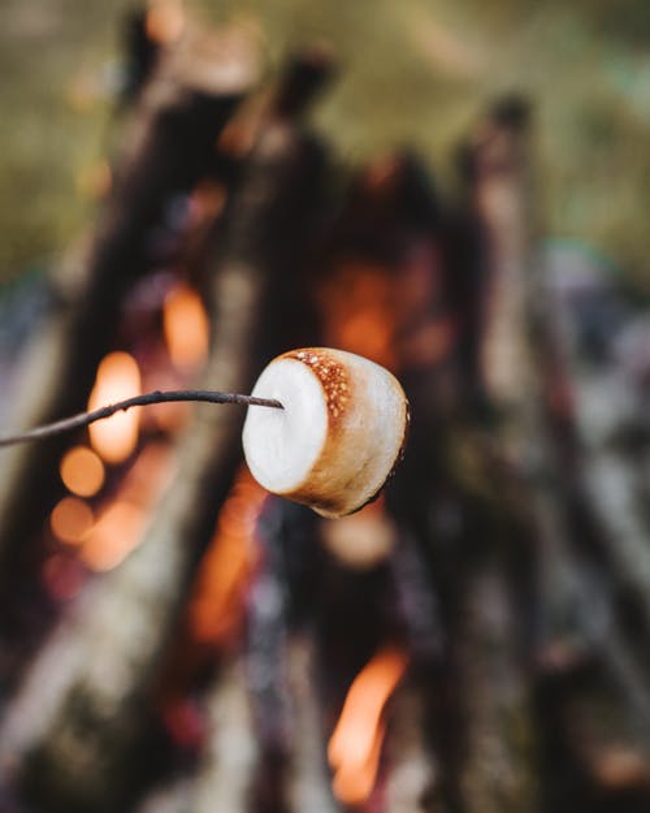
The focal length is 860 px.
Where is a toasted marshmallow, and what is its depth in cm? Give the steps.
Pixel: (326, 429)
Endpoints: (303, 502), (350, 353)
Size in pixels = √((350 − 303)² + (502 − 353)²) = 156 px
Physical size ≈ 2.7 cm
Distance = focal length × physical size / size in pixels = 860 × 2.7 / 156 = 14.9 cm
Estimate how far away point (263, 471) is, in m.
0.151
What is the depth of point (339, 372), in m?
0.146
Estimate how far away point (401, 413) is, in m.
0.154
